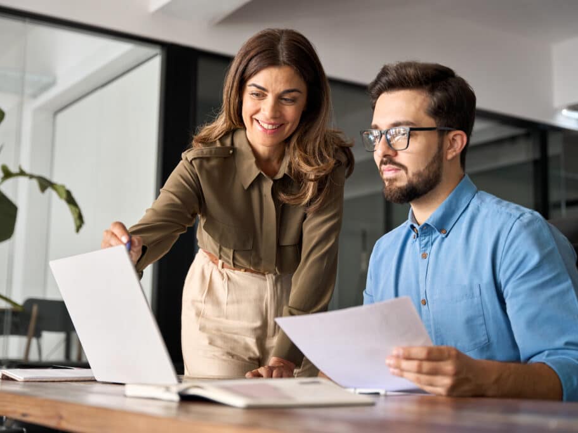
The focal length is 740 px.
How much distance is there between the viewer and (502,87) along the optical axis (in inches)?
222

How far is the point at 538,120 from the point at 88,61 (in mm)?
3520

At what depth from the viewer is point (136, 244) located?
4.66ft

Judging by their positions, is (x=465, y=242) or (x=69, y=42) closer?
(x=465, y=242)

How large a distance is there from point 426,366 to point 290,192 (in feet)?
3.34

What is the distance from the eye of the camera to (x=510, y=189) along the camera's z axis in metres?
5.70

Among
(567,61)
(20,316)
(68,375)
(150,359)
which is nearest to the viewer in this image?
(150,359)

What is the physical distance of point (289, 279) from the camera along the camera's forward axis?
188 centimetres

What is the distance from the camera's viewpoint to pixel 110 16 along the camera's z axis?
4071mm

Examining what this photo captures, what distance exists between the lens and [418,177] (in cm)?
153

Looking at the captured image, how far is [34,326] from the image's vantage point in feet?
12.3

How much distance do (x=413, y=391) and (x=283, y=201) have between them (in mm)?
884

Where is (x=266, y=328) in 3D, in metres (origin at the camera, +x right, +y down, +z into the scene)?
(-0.06, 0.27, 1.78)

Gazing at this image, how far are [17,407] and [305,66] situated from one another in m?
1.22

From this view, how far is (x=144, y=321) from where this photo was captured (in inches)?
38.2

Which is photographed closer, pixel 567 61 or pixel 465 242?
pixel 465 242

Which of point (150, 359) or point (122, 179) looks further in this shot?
point (122, 179)

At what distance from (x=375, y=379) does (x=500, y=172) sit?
4.94m

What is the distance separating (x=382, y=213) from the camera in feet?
16.6

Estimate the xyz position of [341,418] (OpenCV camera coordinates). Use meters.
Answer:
(0.05, 0.19, 0.70)

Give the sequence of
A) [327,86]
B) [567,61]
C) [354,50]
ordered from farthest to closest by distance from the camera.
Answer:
[567,61]
[354,50]
[327,86]

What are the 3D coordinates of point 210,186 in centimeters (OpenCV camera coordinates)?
(-20, -8, 188)

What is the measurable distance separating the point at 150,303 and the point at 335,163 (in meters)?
2.44
